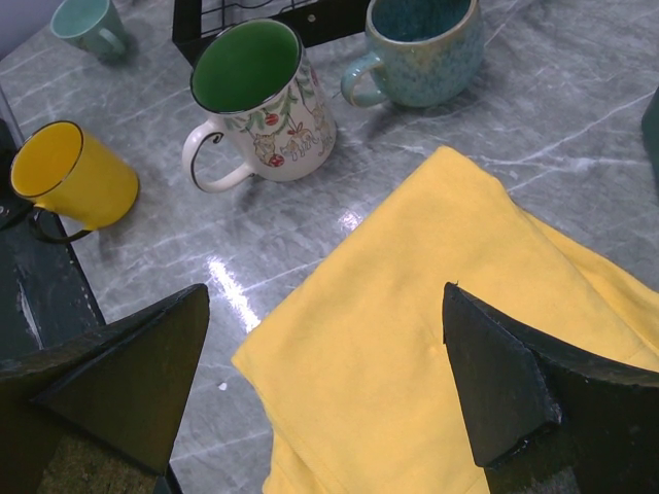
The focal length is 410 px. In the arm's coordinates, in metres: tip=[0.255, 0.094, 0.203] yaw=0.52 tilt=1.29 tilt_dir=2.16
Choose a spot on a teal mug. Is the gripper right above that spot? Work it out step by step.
Teal mug: pixel (426, 43)
Going straight down, the gripper lands at: (388, 356)
Offset right in the image ~ 0.051 m
Offset up in the image ~ 0.234 m
Image right, in the arm's axes = (cos(yaw), sin(yaw)) = (cos(0.52), sin(0.52)) = (0.868, 0.497)
Image up, in the arm's axes = (-sin(yaw), cos(yaw)) = (-0.497, 0.868)
Move = offset right * image right + offset up * image up = 0.051 * (0.868, 0.497) + 0.234 * (-0.497, 0.868) = (-0.072, 0.228) m
New position = tip + move = (0.255, 0.094) + (-0.072, 0.228) = (0.183, 0.322) m
Length of the move = sqrt((-0.072)**2 + 0.228**2) = 0.239 m
Lined up (within 0.02 m)? 0.239 >= 0.02, so no
